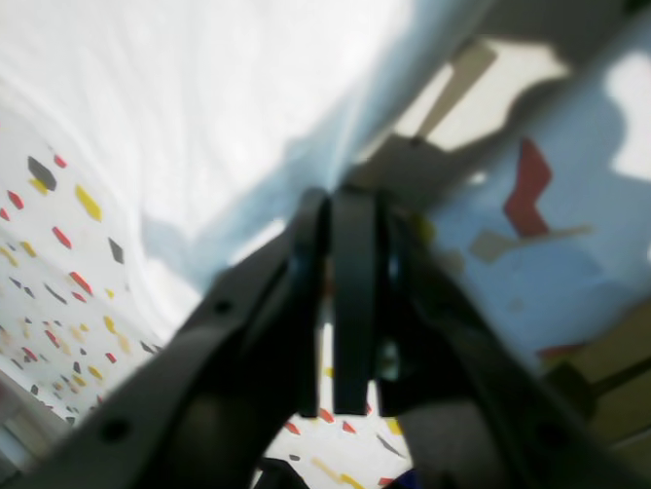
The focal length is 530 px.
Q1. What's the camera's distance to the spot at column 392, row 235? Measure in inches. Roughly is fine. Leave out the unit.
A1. 4

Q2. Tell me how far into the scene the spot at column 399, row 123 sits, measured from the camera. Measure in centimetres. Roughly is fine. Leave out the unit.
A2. 11

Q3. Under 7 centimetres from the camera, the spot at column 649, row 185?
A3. No.

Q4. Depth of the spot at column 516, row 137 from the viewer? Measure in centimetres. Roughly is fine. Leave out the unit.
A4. 10

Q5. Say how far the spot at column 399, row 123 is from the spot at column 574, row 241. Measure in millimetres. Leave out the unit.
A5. 42

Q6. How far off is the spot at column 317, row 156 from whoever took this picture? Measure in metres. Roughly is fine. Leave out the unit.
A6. 0.13

